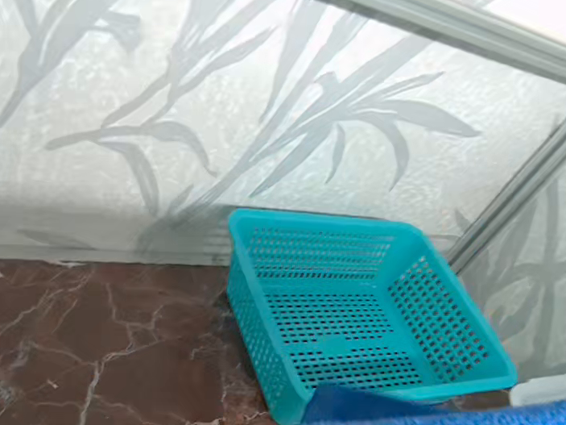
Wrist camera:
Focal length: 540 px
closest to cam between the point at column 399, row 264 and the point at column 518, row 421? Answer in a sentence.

Comparing the point at column 399, row 264 and the point at column 518, row 421, the smaller distance from the camera belongs to the point at column 518, row 421.

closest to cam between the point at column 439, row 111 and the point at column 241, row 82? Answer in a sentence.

Comparing the point at column 439, row 111 and the point at column 241, row 82, the smaller distance from the camera belongs to the point at column 241, row 82.

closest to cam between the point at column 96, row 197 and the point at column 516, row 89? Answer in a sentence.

Comparing the point at column 96, row 197 and the point at column 516, row 89, the smaller distance from the camera belongs to the point at column 96, row 197.

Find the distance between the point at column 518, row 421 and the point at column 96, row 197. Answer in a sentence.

As the crow flies, the point at column 518, row 421 to the point at column 96, row 197 is 593 millimeters.

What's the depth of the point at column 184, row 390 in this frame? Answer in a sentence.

Relative to the camera, the point at column 184, row 390 sits at a depth of 585 millimeters.

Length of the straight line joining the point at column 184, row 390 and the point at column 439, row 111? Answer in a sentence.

Measured in 3D, the distance from the point at column 184, row 390 to the point at column 439, row 111 is 490 millimeters.

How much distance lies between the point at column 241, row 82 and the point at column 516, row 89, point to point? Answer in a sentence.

The 3D distance between the point at column 241, row 82 and the point at column 516, row 89 comes to 420 millimeters.

